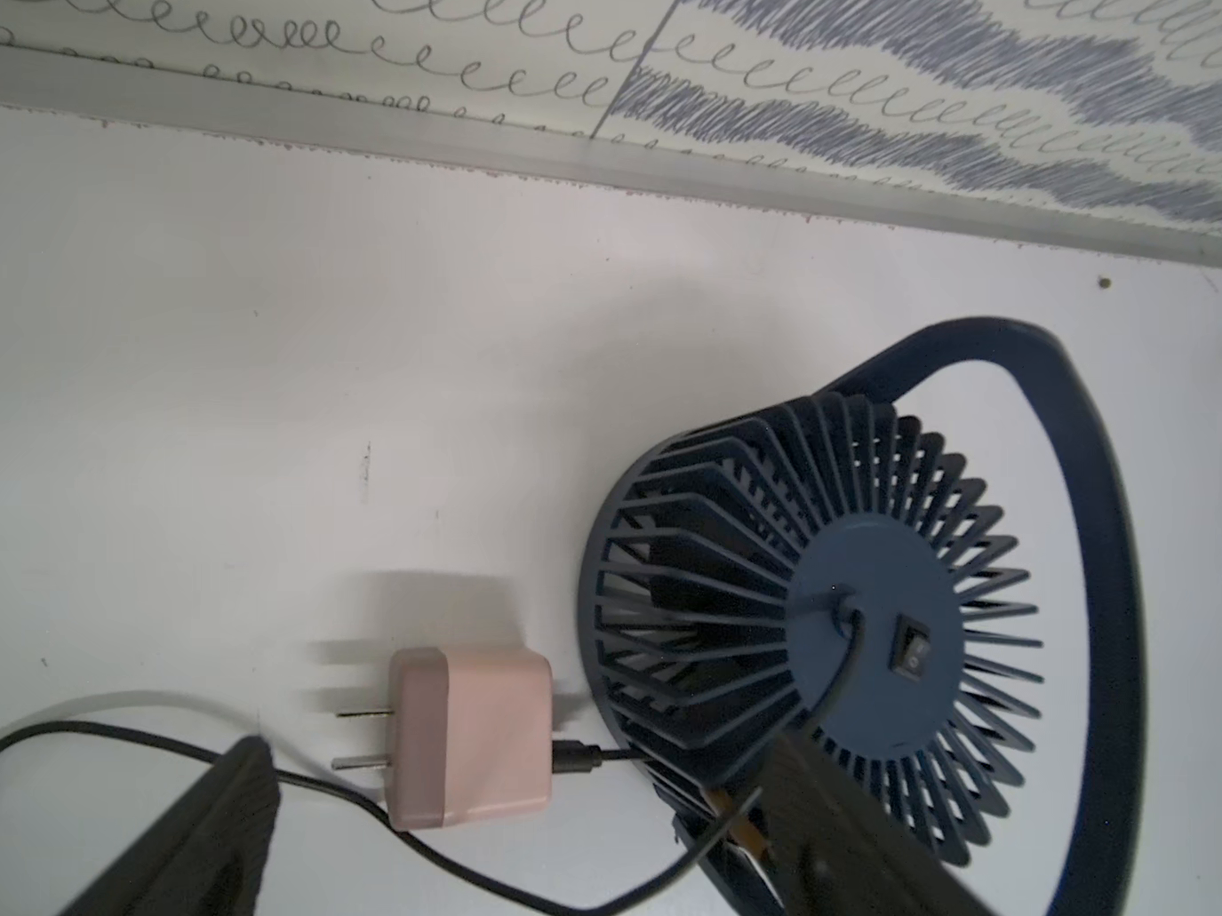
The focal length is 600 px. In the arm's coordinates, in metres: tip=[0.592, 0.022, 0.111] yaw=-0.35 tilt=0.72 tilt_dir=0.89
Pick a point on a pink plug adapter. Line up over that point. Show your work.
Pink plug adapter: pixel (471, 698)
Going straight down, the gripper lands at: (453, 683)
Offset right in the image ≈ 0.005 m
Offset up in the image ≈ -0.003 m
Image right, in the arm's axes = (cos(yaw), sin(yaw)) = (cos(-0.35), sin(-0.35)) = (0.939, -0.343)
Image up, in the arm's axes = (-sin(yaw), cos(yaw)) = (0.343, 0.939)
Move = offset right × image right + offset up × image up = 0.005 × (0.939, -0.343) + (-0.003) × (0.343, 0.939) = (0.004, -0.005) m
Goal = tip + move = (0.592, 0.022) + (0.004, -0.005) = (0.596, 0.017) m
Distance to move = √(0.004² + (-0.005)²) = 0.006 m
Lined up before moving (within 0.02 m)? 0.006 < 0.02, so yes
